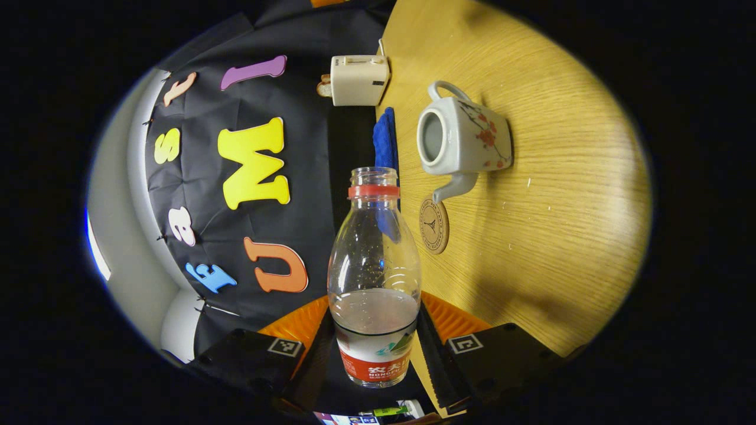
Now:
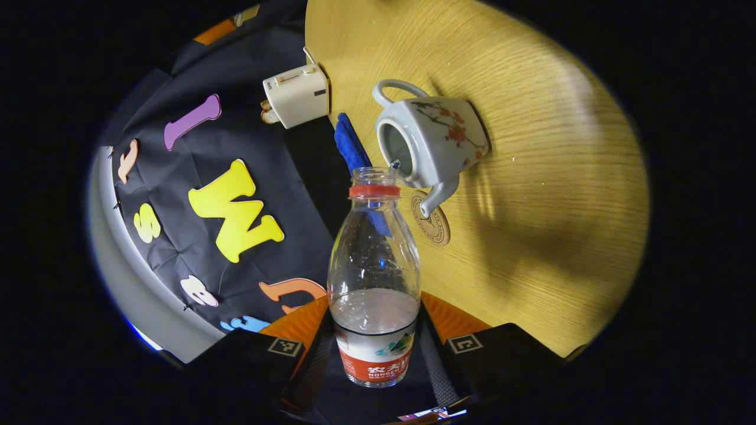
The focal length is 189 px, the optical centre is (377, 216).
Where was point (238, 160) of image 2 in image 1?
[279, 118]
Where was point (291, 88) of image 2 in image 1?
[355, 70]
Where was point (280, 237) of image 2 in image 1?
[285, 200]
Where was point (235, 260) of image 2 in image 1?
[233, 206]
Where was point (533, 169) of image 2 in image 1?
[544, 191]
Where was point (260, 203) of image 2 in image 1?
[281, 162]
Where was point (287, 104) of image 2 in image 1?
[345, 83]
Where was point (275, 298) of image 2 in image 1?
[253, 258]
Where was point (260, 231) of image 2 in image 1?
[270, 188]
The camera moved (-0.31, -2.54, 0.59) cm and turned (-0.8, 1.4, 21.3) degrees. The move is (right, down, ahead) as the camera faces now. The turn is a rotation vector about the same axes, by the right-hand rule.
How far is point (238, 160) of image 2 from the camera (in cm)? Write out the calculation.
In image 1: (279, 118)
Lens distortion: too large to triangulate
Estimated depth ≈ 46.7 cm
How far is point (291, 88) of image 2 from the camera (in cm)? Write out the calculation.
In image 1: (355, 70)
Lens distortion: too large to triangulate
Estimated depth ≈ 28.6 cm
